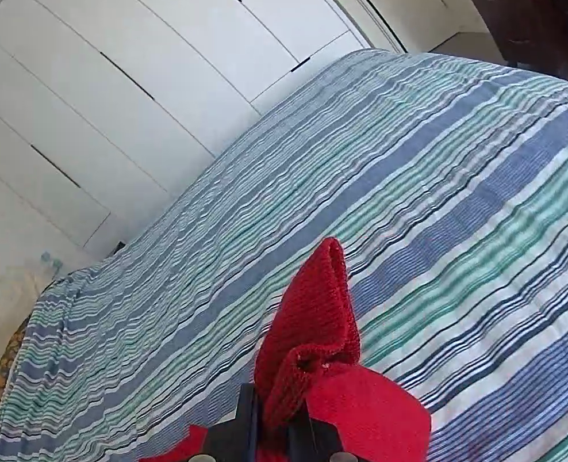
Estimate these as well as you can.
How far does pixel x=456, y=147 lie from the point of view of this shot?
A: 48 cm B: 26 cm
Answer:
A
What's the z-distance of pixel x=232, y=64 from the camera?
A: 350 cm B: 191 cm
Answer:
B
how far is pixel x=212, y=221 from pixel x=2, y=244 in real life
A: 161 cm B: 93 cm
Answer:
A
Pixel x=475, y=407 is less than 40 cm from camera, true?
A: Yes B: No
Answer:
A
What distance is there between pixel x=471, y=332 and pixel x=232, y=64?
A: 201 cm B: 419 cm
Answer:
A
